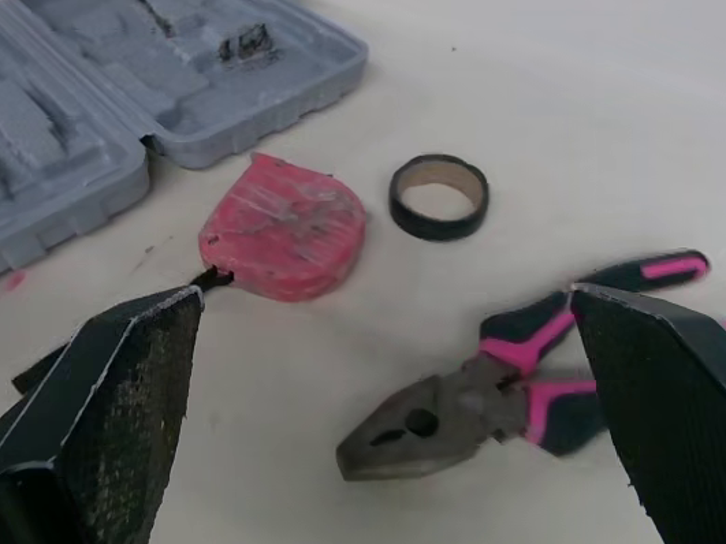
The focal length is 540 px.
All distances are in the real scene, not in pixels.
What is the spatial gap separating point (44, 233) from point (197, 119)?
97mm

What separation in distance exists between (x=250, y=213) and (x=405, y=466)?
0.112m

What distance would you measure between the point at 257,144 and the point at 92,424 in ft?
0.729

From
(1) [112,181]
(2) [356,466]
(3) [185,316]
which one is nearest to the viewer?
(3) [185,316]

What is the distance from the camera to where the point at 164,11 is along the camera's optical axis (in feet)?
0.983

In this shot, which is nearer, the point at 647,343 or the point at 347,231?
the point at 647,343

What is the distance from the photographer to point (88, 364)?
0.208 ft

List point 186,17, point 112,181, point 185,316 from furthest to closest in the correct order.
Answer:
1. point 186,17
2. point 112,181
3. point 185,316

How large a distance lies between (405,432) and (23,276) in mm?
161

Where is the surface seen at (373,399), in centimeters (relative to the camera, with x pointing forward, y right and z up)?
(18.5, 0.4, -4.4)

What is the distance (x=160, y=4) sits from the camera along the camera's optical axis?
0.303 metres

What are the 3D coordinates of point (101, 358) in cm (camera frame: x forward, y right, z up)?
(6.4, -3.2, -1.1)

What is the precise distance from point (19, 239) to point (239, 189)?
8.6cm

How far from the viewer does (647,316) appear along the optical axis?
0.079 metres

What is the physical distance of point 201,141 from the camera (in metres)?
0.233

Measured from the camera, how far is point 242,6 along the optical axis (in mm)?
314

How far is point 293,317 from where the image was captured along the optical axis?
0.672 ft

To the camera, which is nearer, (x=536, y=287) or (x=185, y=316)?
(x=185, y=316)

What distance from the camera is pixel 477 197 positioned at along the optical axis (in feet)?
0.806

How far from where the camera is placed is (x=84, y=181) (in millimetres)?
228

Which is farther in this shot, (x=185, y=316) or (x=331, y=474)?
(x=331, y=474)

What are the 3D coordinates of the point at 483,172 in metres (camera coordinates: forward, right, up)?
(0.265, 0.058, 0.049)
